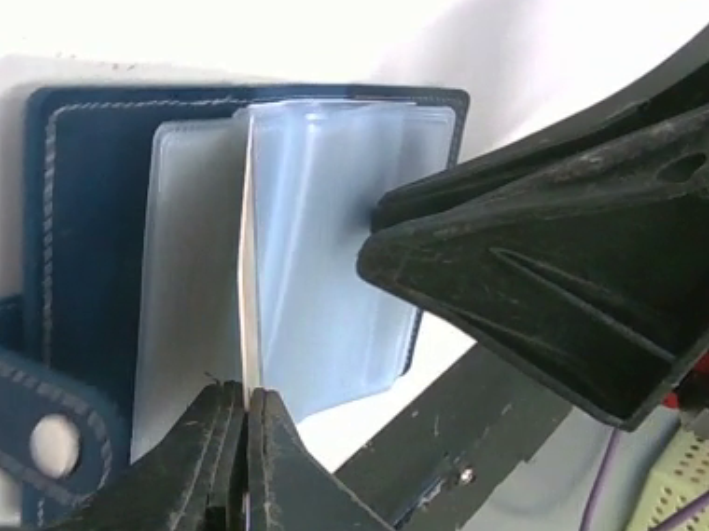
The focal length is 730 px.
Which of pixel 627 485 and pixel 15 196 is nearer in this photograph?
pixel 15 196

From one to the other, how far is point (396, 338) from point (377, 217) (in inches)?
2.23

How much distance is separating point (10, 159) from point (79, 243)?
2.1 centimetres

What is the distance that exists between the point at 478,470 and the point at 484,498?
33mm

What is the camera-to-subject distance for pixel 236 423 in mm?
118

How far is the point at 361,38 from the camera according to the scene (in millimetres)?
200

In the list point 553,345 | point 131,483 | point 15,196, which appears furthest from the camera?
point 553,345

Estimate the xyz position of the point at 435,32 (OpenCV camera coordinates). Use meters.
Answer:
(0.023, -0.069, 0.226)

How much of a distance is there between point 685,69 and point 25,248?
0.156m

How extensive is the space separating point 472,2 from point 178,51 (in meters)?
0.114

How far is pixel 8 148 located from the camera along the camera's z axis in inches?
5.20

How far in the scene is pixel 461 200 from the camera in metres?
0.207

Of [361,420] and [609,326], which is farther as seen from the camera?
[361,420]

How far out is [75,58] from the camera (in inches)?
5.42

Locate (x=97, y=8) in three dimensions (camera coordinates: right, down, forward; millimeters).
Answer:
(-49, -49, 138)

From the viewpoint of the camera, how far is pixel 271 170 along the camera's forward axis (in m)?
0.181

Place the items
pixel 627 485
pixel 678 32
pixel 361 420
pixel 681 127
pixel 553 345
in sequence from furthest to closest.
1. pixel 627 485
2. pixel 678 32
3. pixel 361 420
4. pixel 553 345
5. pixel 681 127

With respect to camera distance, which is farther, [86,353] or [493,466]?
[493,466]

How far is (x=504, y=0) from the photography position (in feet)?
0.821

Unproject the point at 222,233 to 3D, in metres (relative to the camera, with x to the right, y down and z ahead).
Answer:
(-0.032, -0.008, 0.175)

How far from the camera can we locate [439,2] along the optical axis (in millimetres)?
222

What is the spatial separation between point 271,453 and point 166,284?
2.96 inches

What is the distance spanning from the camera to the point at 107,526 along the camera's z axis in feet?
0.237
